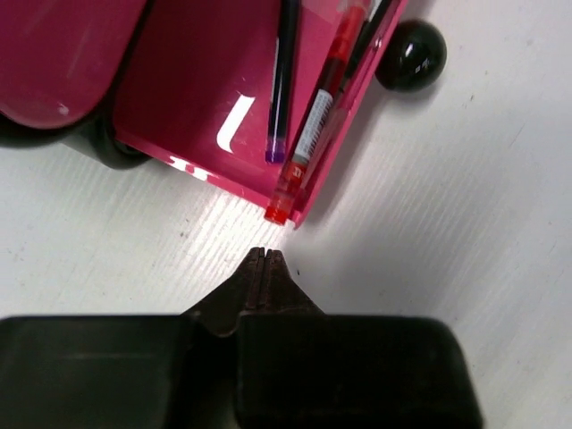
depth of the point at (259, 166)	6.9 in
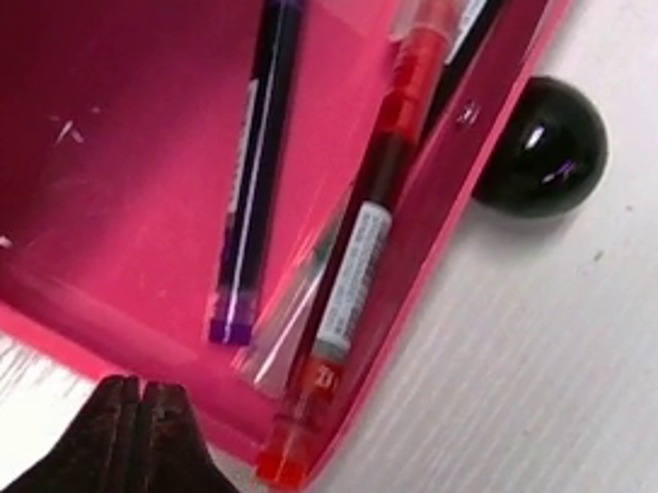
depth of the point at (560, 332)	9.1 in
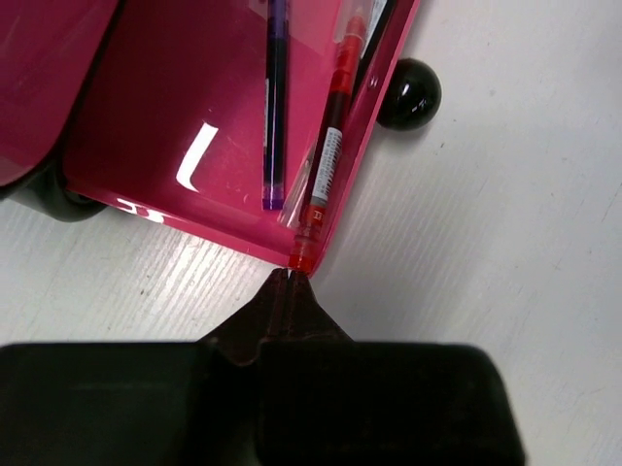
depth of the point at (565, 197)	7.6 in
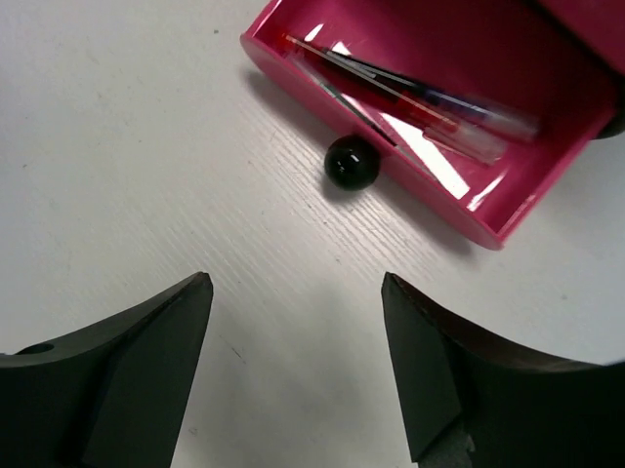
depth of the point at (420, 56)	8.9 in
